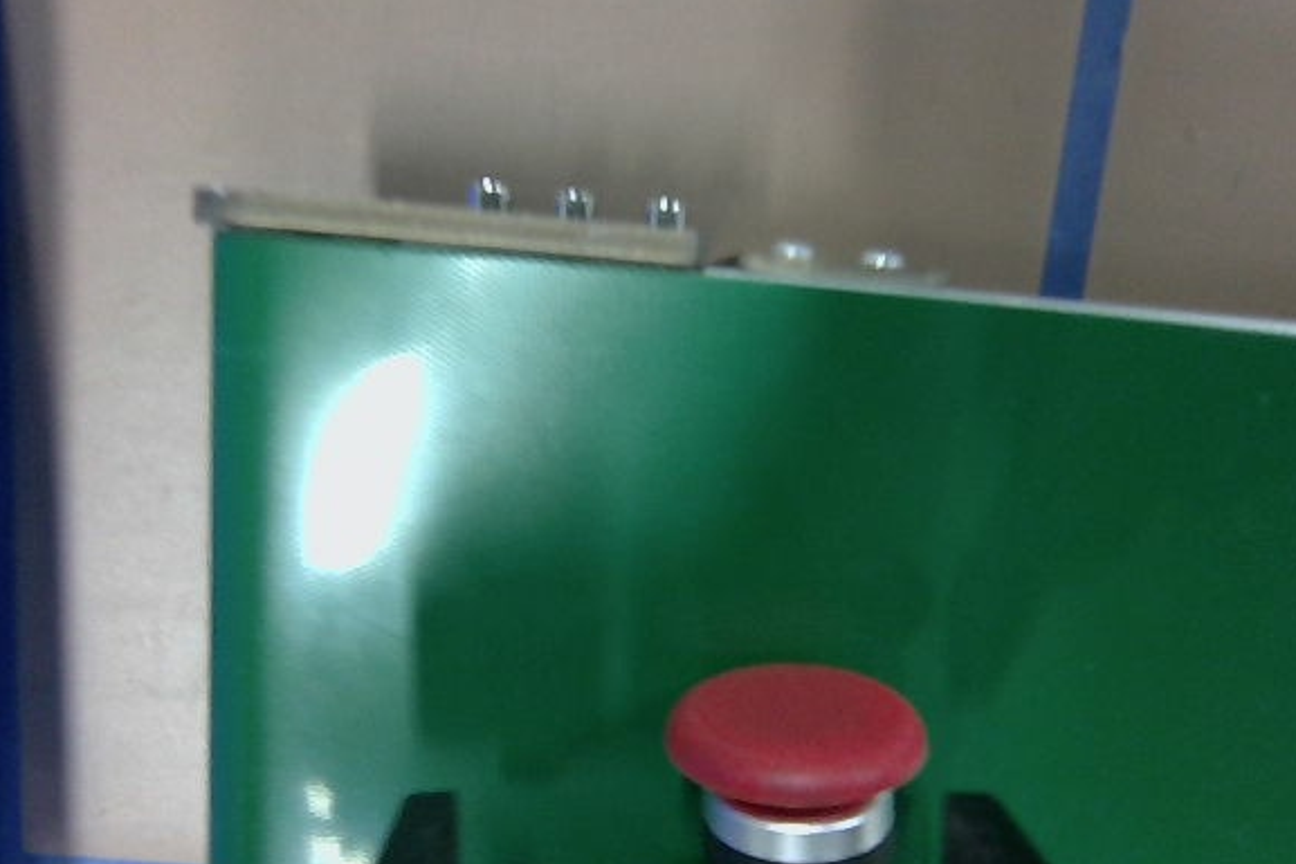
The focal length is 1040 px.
From the image, estimate how long the red-capped button really is. A rough figure will do. Reply in plain English.
The physical length of the red-capped button comes to roughly 4 cm.
Estimate how far from the lens the red-capped button is. A rough figure will do. Reply in plain English.
The red-capped button lies at roughly 16 cm from the camera.
